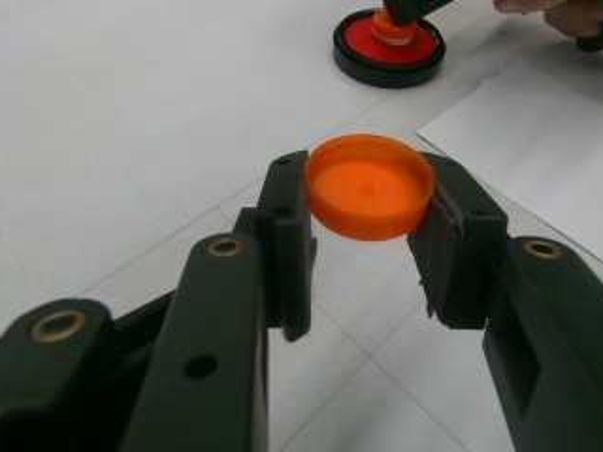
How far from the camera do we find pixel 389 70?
228 millimetres

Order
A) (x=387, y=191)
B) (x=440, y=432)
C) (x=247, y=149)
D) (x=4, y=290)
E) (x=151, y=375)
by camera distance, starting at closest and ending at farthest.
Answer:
1. (x=151, y=375)
2. (x=387, y=191)
3. (x=440, y=432)
4. (x=4, y=290)
5. (x=247, y=149)

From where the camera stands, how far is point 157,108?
8.82 inches

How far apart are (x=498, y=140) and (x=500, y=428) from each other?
0.477ft

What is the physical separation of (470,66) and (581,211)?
119mm

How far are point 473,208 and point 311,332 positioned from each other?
0.282 ft

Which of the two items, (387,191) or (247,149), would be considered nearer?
(387,191)

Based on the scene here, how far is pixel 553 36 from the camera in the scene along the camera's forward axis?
27.4 centimetres

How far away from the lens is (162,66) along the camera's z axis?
0.807 feet

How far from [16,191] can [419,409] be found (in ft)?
0.625

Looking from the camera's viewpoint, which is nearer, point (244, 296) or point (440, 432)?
point (244, 296)

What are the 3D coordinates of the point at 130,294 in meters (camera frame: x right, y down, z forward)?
(-0.064, 0.026, 0.160)

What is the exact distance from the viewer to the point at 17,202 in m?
0.186

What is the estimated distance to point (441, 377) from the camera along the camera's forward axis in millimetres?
140

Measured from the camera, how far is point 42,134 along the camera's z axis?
0.693 feet

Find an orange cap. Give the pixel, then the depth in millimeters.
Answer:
(368, 187), 104 millimeters

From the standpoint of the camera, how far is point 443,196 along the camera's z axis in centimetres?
9.2

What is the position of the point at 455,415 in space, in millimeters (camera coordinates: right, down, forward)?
(52, 64, 133)
